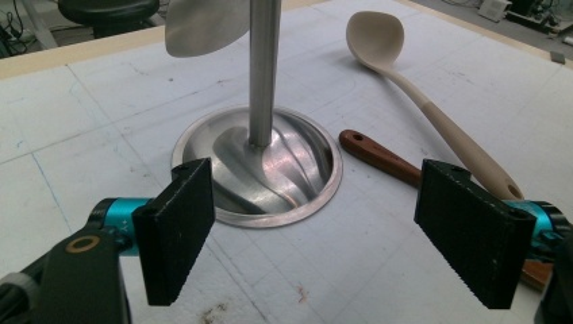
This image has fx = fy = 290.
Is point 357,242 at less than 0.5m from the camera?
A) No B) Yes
B
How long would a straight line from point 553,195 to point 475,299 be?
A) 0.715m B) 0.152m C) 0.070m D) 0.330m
B
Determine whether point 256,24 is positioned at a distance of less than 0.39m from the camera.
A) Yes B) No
A
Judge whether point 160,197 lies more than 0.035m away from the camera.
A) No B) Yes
B
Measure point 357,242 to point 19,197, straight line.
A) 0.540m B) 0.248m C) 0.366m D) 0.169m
B
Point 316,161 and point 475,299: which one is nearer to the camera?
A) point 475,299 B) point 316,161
A
